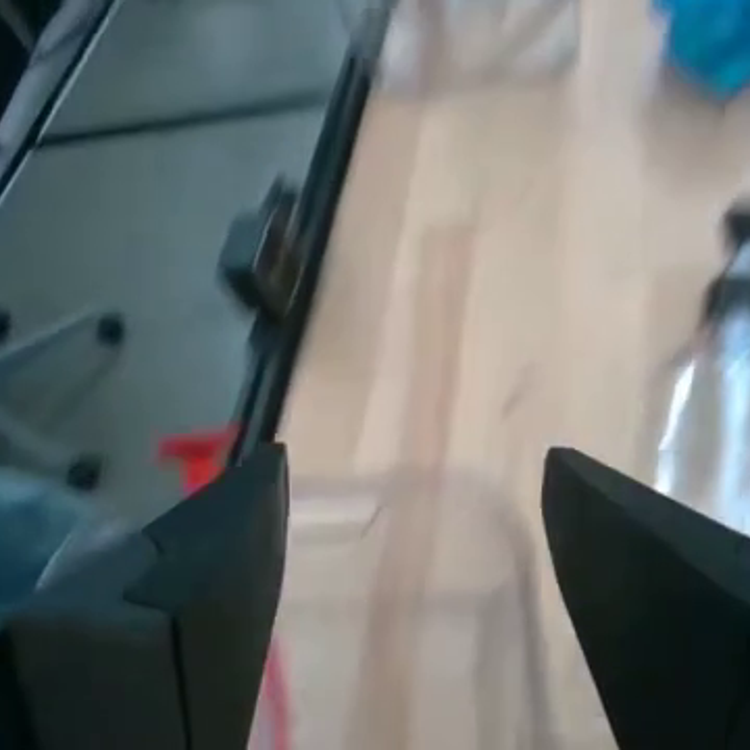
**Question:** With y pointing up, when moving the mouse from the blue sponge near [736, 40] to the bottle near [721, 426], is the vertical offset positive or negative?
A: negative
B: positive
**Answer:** A: negative

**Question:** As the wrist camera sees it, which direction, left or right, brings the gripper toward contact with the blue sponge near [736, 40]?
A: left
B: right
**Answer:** B: right

